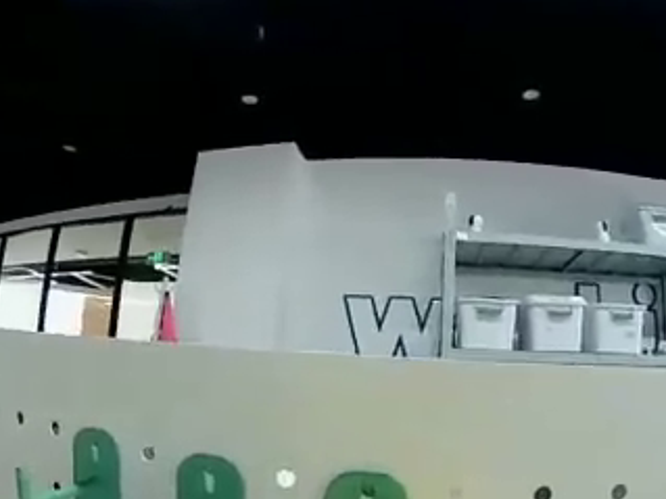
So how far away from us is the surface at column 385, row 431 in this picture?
The depth is 0.12 metres.

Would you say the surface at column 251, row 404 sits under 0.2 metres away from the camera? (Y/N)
Y

